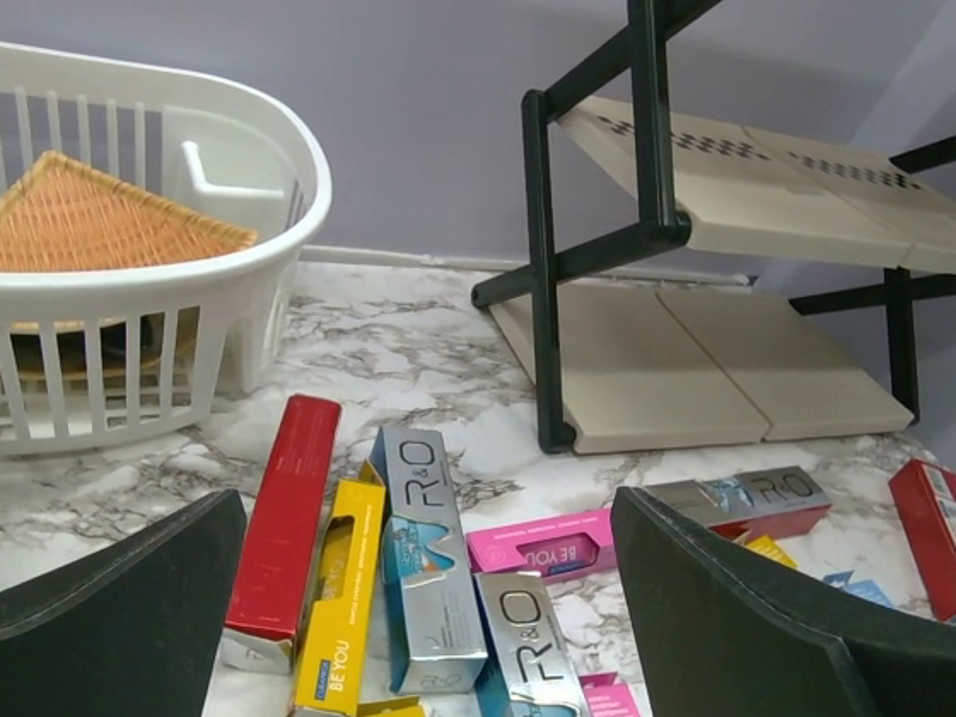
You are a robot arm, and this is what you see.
Q1. Does the basket near x=65, y=359 lie closer than 57 cm to the tips of the claw?
(A) Yes
(B) No
A1. A

Q2. How far off is the pink carton near x=567, y=547 from the hand's fingertips?
(A) 12.7 cm
(B) 21.1 cm
(C) 35.0 cm
A2. C

Q3. Please report the left/right offset of the yellow carton near x=335, y=635 from the gripper.
(A) 5.9 cm to the right
(B) 5.9 cm to the left
A3. B

Q4. how far is the hand from the red carton near x=282, y=533 at the finger tips
(A) 27.2 cm
(B) 12.8 cm
A4. A

